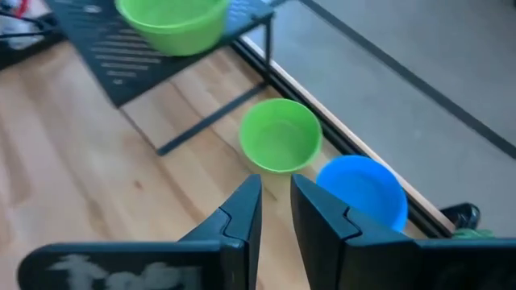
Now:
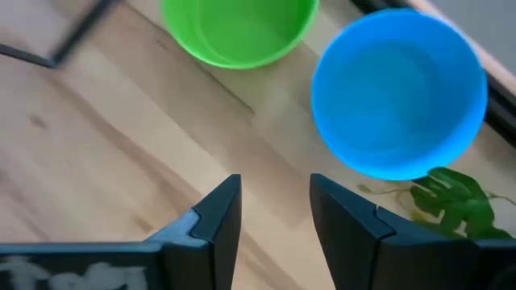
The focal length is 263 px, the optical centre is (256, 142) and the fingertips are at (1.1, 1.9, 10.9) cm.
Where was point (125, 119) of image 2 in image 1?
[195, 192]
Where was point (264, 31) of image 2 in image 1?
[288, 155]
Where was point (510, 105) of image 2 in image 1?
[420, 211]
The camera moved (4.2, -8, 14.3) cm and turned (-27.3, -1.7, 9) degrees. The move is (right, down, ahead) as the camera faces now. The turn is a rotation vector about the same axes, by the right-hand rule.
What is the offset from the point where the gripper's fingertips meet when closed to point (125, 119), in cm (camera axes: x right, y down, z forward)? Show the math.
Match in image 1: (195, 192)
Lens distortion: small
Corrected for the turn = (195, 192) rotated by (27.3, 1.7, -9) degrees = (201, 73)
Disparity in x = 201 - 125 = 76 px
Pixels from centre = 201 - 256 = -55 px
Depth = (focal length * move right - pixels from centre * move ahead) / disparity = (263 * 4.2 - (-55) * 14.3) / 76 = (1104.6 - (-786.5)) / 76 = 1891.1 / 76 = 24.9 cm
Right of the camera ~ -12.6 cm
Down from the camera ~ -2.2 cm
From the fingertips = (right, down, depth) - fingertips = (-12.6, -2.2, 24.9) - (1.1, 1.9, 10.9) = (-13.7, -4.1, 14.0) cm
If I closed now, would that point be between the fingertips? no
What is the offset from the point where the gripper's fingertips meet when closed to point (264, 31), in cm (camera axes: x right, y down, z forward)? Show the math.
Match in image 1: (288, 155)
Lens distortion: small
Corrected for the turn = (288, 155) rotated by (27.3, 1.7, -9) degrees = (291, 16)
Disparity in x = 291 - 264 = 27 px
Pixels from centre = 291 - 256 = 35 px
Depth = (focal length * move right - pixels from centre * move ahead) / disparity = (263 * 4.2 - 35 * 14.3) / 27 = (1104.6 - 500.5) / 27 = 604.1 / 27 = 22.4 cm
Right of the camera = (x - centre x) * depth / focal length = (264 - 256) * 22.4 / 263 = 0.7 cm
Down from the camera = (y - centre y) * depth / focal length = (31 - 142) * 22.4 / 263 = -9.5 cm
From the fingertips = (right, down, depth) - fingertips = (0.7, -9.5, 22.4) - (1.1, 1.9, 10.9) = (-0.4, -11.4, 11.5) cm
If I closed now, would that point be between the fingertips? no
